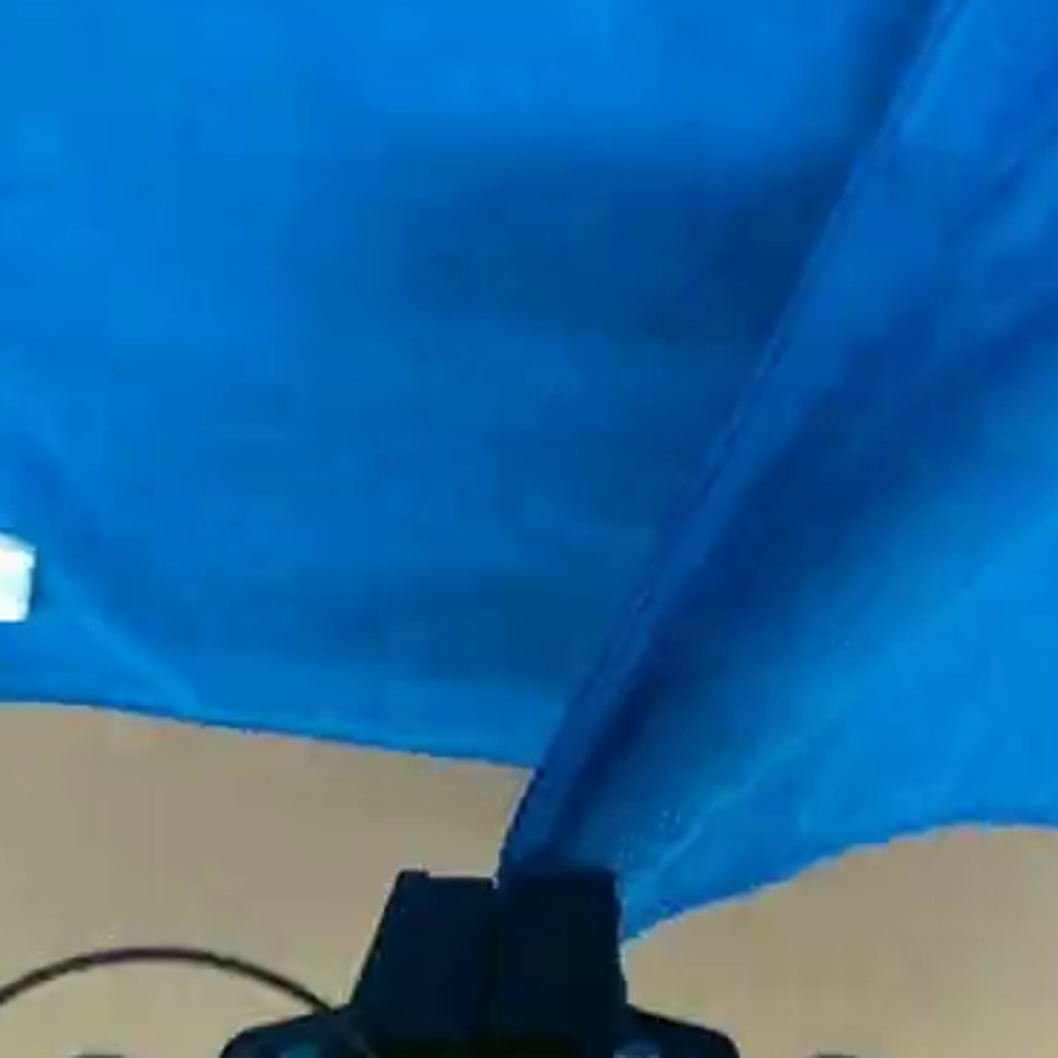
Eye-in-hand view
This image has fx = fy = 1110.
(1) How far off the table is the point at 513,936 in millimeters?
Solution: 167 mm.
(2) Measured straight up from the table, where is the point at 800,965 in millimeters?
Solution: 0 mm.
